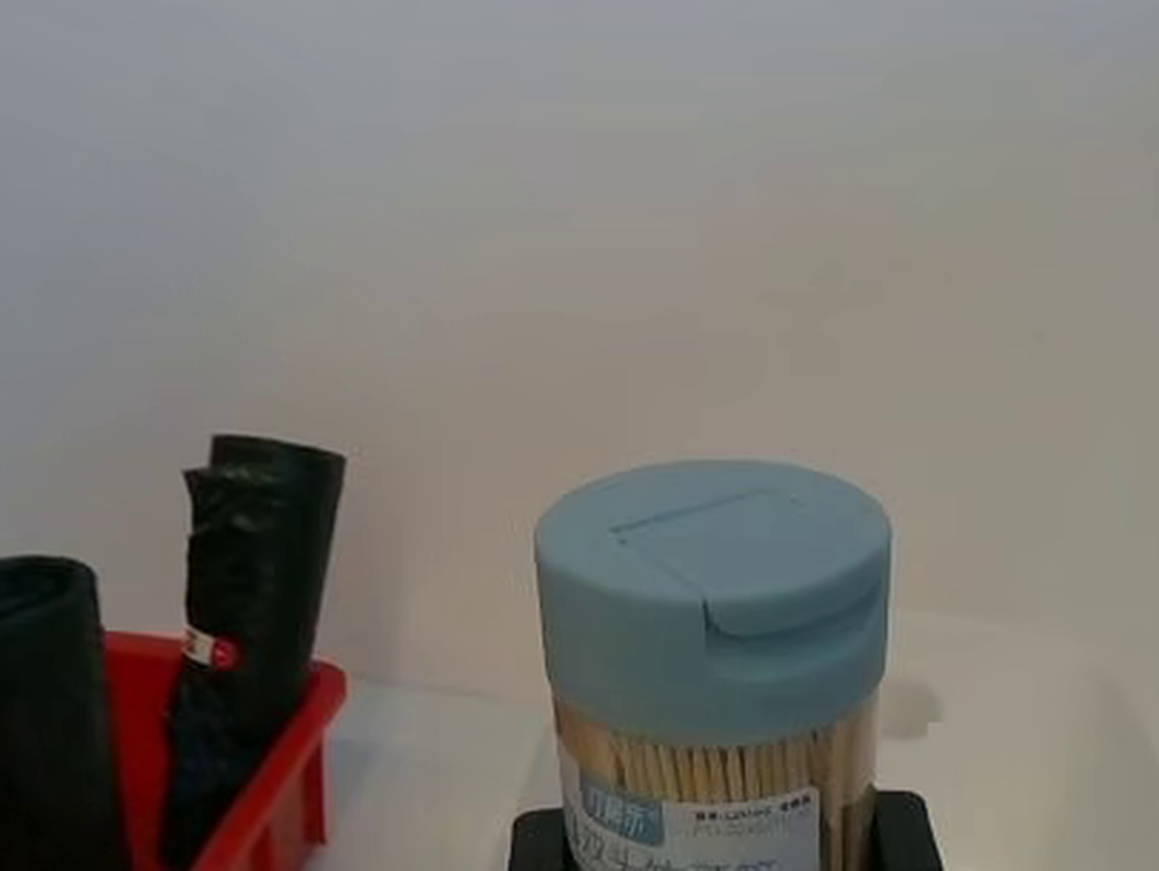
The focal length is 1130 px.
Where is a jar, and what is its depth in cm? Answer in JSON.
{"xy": [715, 592], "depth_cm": 12.8}
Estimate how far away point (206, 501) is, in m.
0.38
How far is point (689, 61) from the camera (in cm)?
42.3
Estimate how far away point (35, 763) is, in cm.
29.8
